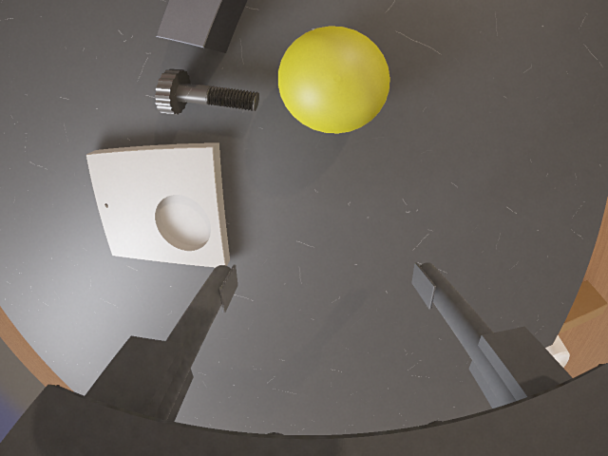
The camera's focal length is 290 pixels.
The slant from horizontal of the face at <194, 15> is 0°.
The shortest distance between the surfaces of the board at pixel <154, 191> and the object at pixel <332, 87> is 2.2 inches.
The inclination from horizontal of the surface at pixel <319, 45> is 37°.
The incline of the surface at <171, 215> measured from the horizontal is 0°.
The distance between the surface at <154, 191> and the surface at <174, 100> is 2.8 inches.
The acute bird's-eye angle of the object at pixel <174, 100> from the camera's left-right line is 12°.
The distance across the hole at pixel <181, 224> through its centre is 1.8 inches.
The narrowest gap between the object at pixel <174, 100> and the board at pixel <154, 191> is 0.9 inches.
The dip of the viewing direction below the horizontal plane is 61°.
